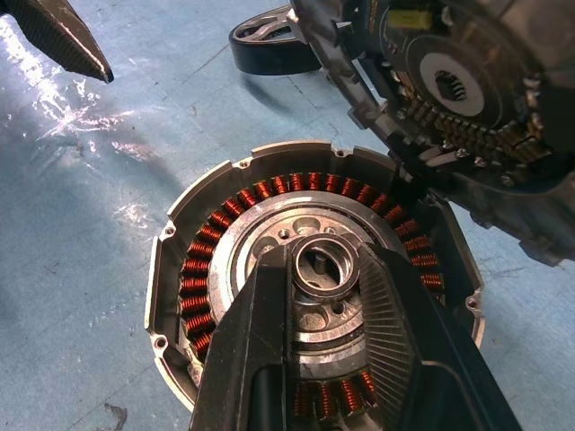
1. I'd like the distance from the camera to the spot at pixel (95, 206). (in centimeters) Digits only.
15.9
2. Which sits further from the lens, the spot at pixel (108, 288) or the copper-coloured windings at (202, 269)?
spot at pixel (108, 288)
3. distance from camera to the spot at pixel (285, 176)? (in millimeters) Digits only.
131
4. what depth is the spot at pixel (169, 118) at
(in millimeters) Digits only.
188
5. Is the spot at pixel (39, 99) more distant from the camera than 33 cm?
No
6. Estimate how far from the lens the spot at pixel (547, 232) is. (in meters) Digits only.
0.074
